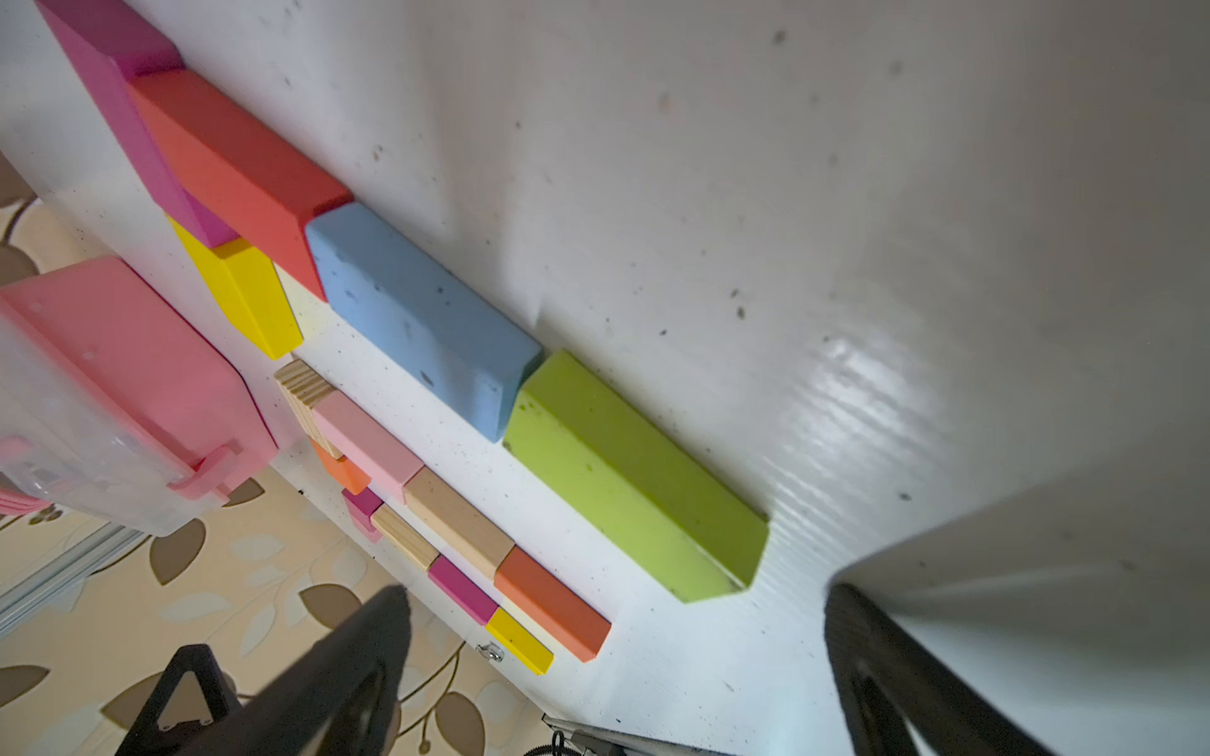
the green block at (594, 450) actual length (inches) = 2.3
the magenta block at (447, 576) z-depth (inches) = 12.5
